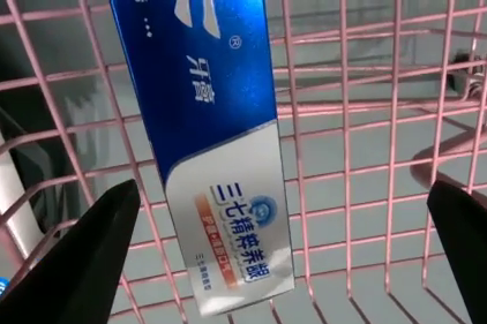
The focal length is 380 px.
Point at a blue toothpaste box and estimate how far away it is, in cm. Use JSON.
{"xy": [196, 40], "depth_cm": 9.8}
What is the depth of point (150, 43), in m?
0.096
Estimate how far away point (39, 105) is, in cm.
72.7
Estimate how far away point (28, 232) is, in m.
0.637
